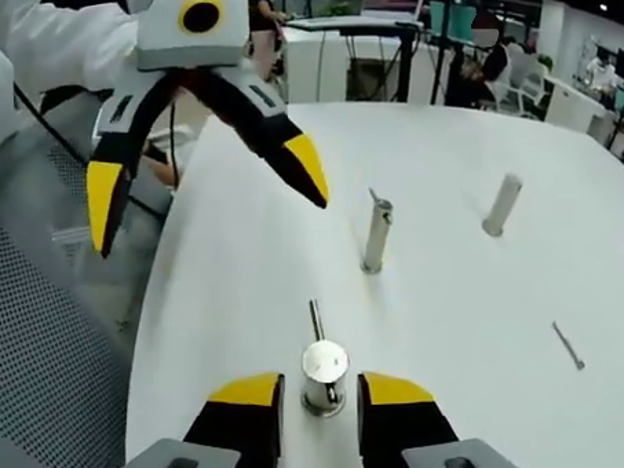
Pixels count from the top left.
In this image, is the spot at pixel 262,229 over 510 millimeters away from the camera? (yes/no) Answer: No.
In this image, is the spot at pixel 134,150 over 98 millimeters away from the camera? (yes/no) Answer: Yes.
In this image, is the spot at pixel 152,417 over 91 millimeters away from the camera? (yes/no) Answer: Yes.
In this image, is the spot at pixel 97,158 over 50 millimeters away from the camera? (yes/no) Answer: Yes.
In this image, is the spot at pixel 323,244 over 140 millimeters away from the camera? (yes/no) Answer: Yes.
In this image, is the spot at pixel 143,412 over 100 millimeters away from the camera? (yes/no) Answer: Yes.
